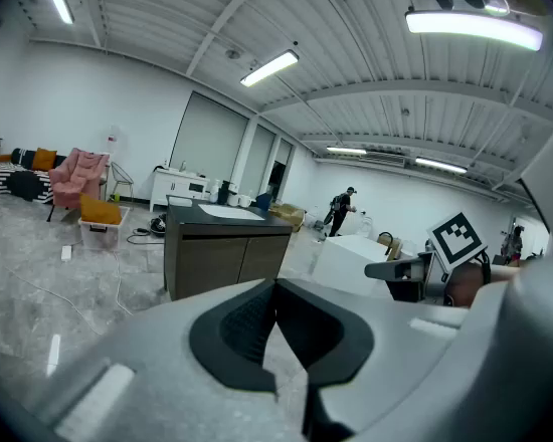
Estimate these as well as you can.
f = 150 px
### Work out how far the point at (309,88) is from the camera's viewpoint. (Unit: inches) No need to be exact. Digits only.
85

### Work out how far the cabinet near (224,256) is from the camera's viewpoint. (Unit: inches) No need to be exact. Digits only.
31

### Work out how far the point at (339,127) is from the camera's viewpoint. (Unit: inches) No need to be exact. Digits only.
128

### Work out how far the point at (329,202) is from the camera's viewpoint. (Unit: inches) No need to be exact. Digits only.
210

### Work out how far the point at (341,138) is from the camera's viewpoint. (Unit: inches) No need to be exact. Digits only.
141

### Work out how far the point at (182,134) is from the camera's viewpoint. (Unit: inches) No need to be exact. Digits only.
103

